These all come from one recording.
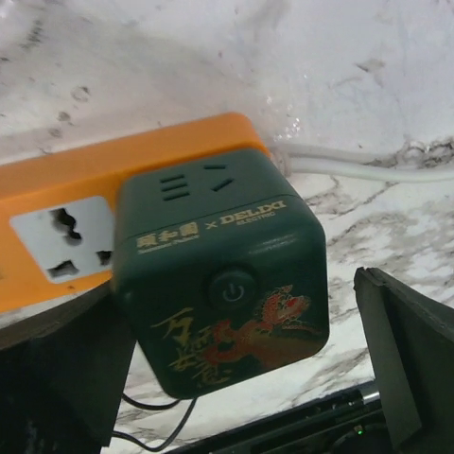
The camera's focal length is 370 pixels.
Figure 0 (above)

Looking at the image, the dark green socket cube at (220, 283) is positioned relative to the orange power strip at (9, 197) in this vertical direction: down.
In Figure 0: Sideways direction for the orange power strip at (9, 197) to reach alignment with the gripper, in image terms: right.
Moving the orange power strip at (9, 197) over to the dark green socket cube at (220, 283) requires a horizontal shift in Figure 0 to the right.
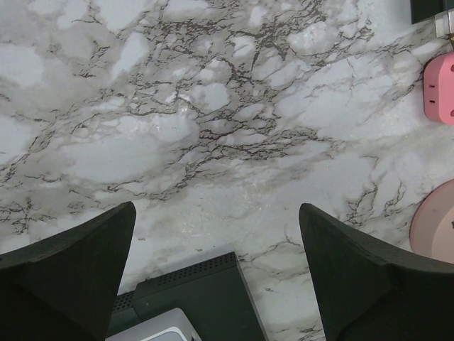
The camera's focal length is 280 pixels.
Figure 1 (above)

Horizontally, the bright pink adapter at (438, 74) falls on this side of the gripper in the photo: right
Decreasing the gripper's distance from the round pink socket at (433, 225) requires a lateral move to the right.
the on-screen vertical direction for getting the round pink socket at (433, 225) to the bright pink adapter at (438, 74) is up
